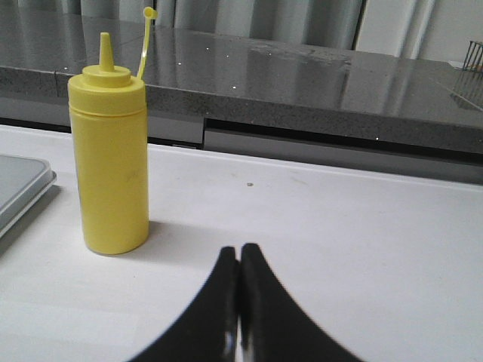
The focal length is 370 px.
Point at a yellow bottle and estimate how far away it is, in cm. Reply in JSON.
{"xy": [108, 111], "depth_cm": 29.3}
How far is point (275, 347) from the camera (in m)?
0.06
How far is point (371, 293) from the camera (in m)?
0.35
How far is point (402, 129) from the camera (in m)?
0.54
